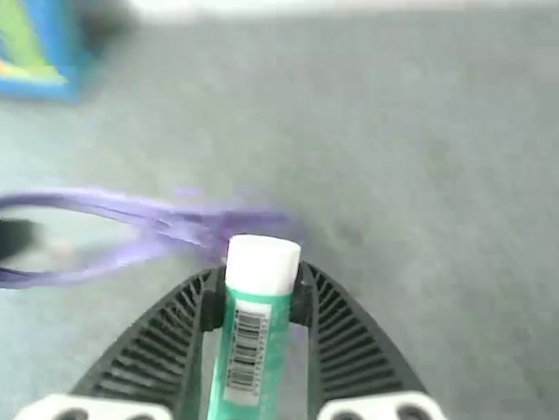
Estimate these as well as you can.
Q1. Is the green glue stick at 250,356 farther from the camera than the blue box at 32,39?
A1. no

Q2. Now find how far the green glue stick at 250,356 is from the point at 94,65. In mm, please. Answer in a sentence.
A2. The distance from the point at 94,65 to the green glue stick at 250,356 is 592 millimeters.

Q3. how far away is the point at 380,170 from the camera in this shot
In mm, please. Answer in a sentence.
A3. The estimated depth of the point at 380,170 from the camera is 383 millimeters.

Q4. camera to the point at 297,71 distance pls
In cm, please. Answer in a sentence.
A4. The z-distance from the camera to the point at 297,71 is 49.1 centimeters.

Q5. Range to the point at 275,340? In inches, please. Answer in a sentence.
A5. From where the picture was taken, the point at 275,340 is about 4.5 inches away.

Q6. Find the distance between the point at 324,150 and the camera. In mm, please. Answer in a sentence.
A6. From the viewpoint of this photo, the point at 324,150 is 416 millimeters away.

